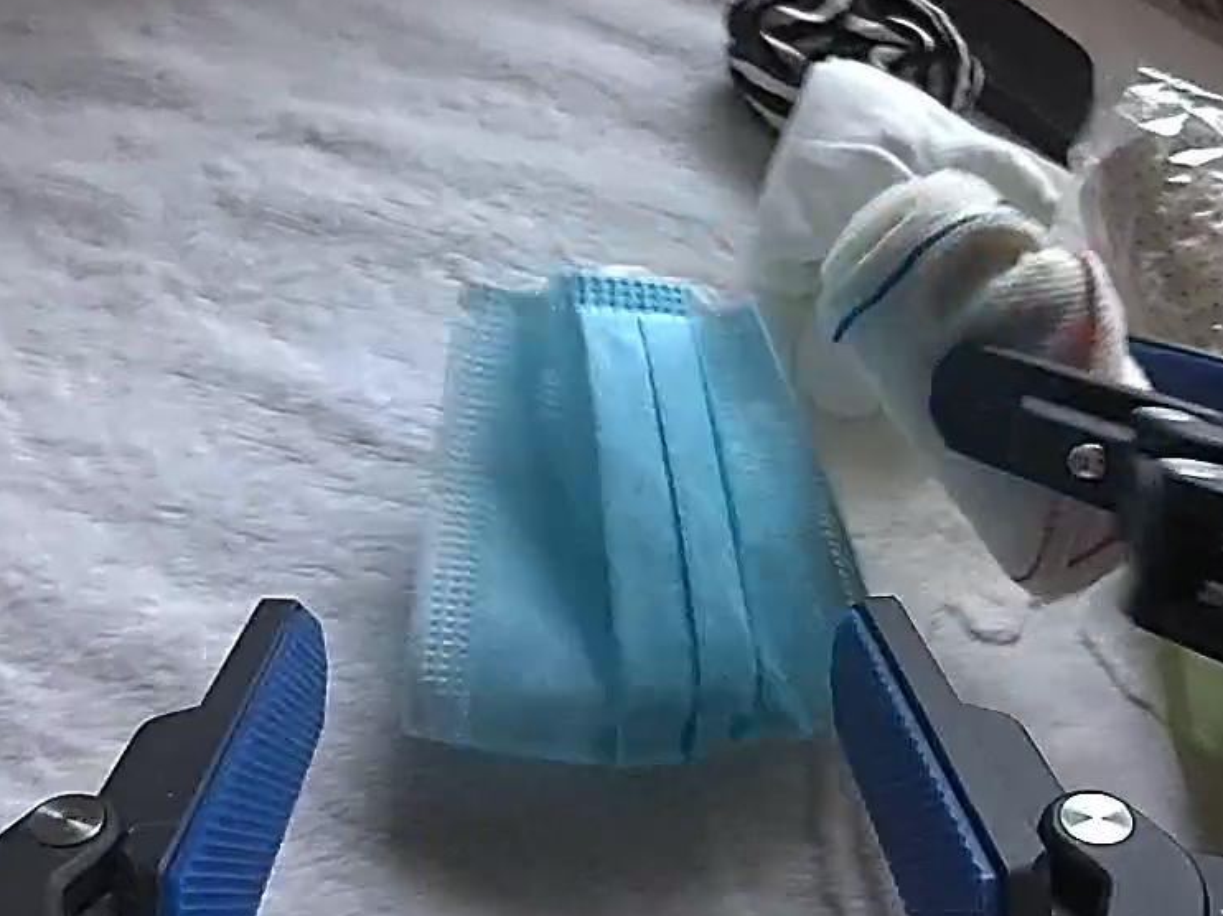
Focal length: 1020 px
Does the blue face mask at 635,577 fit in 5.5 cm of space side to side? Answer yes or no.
No
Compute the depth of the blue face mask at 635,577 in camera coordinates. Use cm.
15.3
